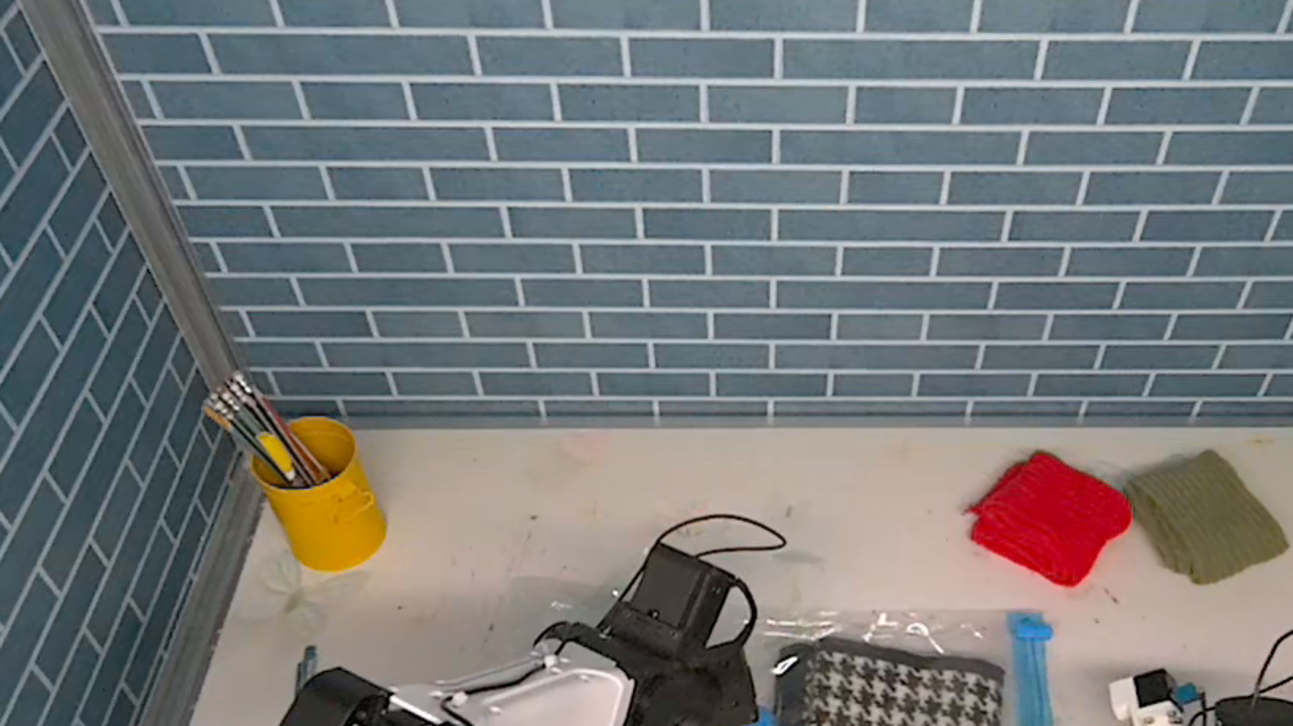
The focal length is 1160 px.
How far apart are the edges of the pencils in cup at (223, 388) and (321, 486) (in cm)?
11.6
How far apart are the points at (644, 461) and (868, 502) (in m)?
0.24
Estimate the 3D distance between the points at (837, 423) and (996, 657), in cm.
36.1
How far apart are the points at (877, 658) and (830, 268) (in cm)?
38.1
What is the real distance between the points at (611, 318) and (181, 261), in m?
0.40
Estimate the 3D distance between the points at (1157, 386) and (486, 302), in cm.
70.1
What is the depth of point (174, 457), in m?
1.12
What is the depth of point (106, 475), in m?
1.00
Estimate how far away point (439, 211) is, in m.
1.06
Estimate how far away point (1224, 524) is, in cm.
109.6
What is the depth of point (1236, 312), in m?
1.16
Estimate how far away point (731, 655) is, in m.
0.88
